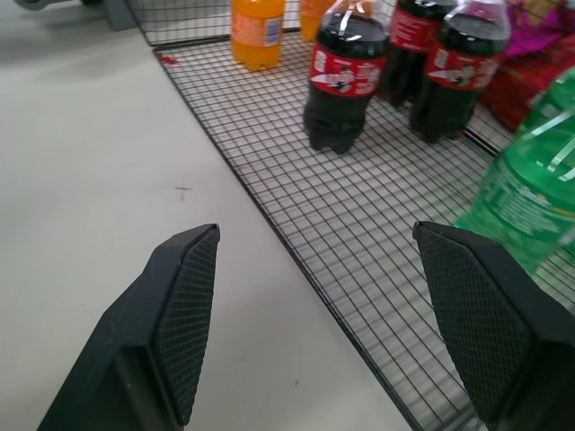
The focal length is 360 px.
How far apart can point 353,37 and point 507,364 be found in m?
0.27

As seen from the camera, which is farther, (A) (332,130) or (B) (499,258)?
(A) (332,130)

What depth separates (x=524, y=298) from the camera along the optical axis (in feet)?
0.21

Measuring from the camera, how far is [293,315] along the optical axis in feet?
0.78

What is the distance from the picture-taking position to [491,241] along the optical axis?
7.9 centimetres

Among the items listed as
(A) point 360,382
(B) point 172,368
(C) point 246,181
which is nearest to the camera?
(B) point 172,368

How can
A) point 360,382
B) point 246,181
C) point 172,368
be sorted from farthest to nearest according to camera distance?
point 246,181 > point 360,382 > point 172,368

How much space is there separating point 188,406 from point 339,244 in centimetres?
21.9

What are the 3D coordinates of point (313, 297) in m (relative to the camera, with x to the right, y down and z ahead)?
(0.020, 0.057, 0.249)

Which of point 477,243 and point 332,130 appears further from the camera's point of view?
point 332,130

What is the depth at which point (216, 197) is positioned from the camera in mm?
299

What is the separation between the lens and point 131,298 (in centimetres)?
6.6

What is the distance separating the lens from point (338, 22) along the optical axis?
0.900ft

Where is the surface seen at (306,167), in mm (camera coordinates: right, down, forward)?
(22, -46, 339)

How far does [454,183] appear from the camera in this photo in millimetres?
344

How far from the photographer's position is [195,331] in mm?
77

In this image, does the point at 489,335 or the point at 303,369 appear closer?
the point at 489,335

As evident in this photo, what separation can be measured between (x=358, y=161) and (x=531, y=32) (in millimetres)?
261

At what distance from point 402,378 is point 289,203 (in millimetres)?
157

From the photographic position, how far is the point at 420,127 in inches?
14.20

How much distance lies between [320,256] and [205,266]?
19.0 centimetres

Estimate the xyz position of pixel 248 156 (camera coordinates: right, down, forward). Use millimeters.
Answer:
(-34, -57, 340)

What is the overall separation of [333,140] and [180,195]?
0.488 feet
